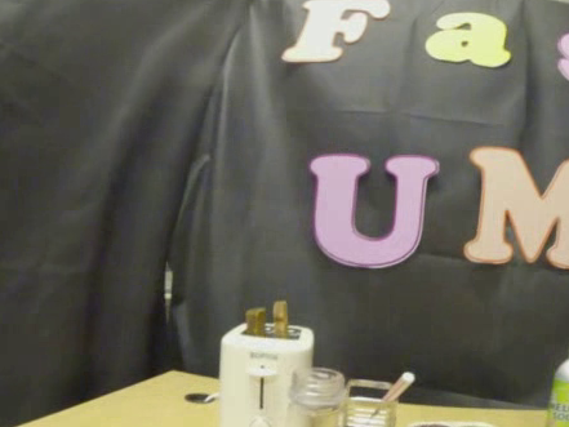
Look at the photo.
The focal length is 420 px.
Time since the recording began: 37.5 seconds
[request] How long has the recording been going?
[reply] 37.5 seconds
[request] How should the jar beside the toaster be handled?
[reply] Grip it gently around its sides and keep it upright, since it looks like breakable glass.
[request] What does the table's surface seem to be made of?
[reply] Wood or wood laminate
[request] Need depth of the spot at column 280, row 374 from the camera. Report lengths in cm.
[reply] 48.5 centimeters.
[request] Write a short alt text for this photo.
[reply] White toaster and jars before a black backdrop
